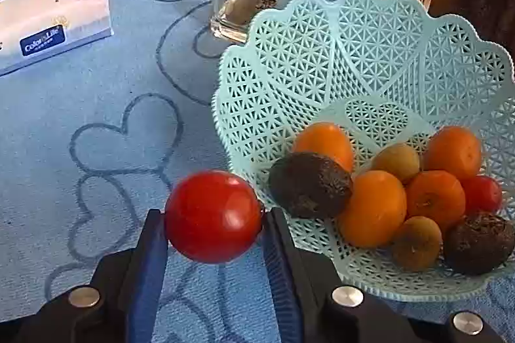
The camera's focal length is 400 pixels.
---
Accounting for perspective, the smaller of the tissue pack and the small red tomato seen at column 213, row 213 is the small red tomato.
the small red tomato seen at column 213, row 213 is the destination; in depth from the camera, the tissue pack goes closer
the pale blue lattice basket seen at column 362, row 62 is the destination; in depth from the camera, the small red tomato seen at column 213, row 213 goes farther
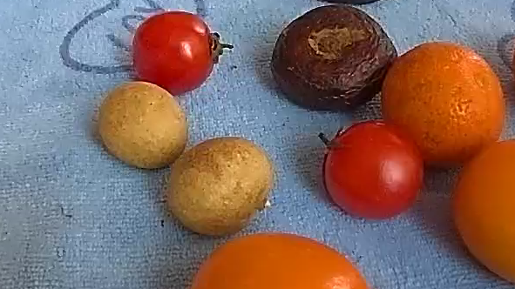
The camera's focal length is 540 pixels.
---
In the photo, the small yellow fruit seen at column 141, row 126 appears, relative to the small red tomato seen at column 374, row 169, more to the left.
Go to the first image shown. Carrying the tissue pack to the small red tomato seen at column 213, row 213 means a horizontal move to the right in the frame.
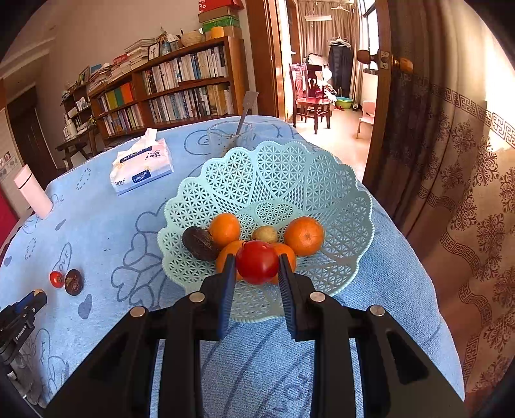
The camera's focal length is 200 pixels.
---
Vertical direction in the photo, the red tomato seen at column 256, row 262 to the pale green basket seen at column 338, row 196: up.
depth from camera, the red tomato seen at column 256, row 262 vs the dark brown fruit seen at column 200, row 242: closer
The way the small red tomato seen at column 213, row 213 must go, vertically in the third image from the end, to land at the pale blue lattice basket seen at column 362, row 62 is up.
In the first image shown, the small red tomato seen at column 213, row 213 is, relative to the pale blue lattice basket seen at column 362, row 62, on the left.
